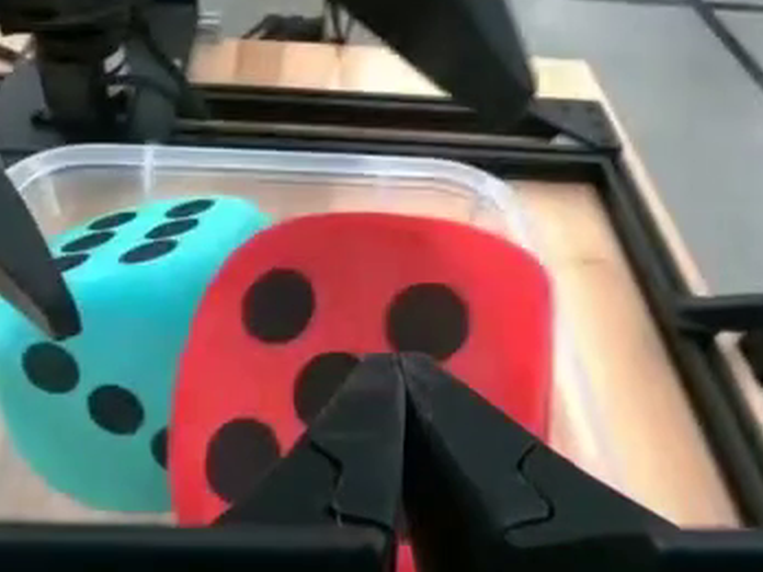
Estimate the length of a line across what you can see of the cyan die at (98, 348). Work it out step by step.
True size ≈ 9.6 cm
Endpoints: (50, 486), (150, 203)
Size in pixels = √((150 - 50)² + (486 - 203)²) = 300 px
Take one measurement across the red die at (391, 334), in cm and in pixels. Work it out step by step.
True size ≈ 8.2 cm
Endpoints: (175, 387), (552, 296)
Size in pixels = √((552 - 175)² + (387 - 296)²) = 388 px
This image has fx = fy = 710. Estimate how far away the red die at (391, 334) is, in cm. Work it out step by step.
Depth = focal length · true size / size in pixels = 710 · 8.2 / 388 = 15.0 cm
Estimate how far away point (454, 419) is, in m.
0.080
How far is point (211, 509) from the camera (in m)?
0.141
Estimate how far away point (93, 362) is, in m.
0.198
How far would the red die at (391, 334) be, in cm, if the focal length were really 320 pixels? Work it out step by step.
Depth = focal length · true size / size in pixels = 320 · 8.2 / 388 = 6.8 cm
